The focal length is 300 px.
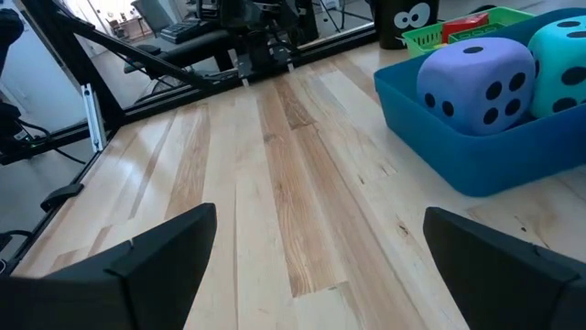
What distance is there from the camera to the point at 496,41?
0.289 meters

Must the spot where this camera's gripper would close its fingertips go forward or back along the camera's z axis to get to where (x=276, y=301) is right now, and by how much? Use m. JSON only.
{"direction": "forward", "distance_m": 0.116}

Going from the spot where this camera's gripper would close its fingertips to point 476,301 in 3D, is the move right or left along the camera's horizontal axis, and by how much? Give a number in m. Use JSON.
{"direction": "right", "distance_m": 0.040}

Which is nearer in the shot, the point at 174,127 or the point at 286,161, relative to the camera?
the point at 286,161

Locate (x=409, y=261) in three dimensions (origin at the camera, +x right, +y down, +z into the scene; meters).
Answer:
(0.087, 0.071, 0.221)

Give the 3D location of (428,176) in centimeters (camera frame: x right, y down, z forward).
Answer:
(13.1, 1.0, 28.8)

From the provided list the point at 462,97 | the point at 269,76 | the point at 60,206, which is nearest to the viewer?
the point at 462,97

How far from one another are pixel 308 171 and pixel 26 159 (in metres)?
0.712

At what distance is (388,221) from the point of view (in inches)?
10.15

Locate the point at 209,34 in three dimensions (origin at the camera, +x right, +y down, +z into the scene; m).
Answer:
(-0.289, -0.457, 1.022)

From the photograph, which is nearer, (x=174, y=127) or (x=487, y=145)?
(x=487, y=145)

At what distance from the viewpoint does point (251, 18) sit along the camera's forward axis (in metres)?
0.416

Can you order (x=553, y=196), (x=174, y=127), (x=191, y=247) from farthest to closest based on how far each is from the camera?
1. (x=174, y=127)
2. (x=553, y=196)
3. (x=191, y=247)

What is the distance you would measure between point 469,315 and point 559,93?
288 millimetres

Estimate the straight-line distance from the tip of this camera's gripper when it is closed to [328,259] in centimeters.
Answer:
14.6

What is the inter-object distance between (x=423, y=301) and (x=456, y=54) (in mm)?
233

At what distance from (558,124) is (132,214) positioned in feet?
1.432

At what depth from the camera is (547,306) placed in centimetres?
6.1

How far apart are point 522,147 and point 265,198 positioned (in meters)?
0.233

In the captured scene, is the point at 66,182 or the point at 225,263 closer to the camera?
the point at 225,263

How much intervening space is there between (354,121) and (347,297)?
258 millimetres

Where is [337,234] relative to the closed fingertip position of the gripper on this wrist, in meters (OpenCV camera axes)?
(0.029, 0.041, 0.152)

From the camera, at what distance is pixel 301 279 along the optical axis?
23.5 centimetres

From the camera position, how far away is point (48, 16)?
548mm

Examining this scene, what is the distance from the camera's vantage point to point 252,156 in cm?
41.1

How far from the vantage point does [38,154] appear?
680 mm

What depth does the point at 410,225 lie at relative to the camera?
0.248 metres
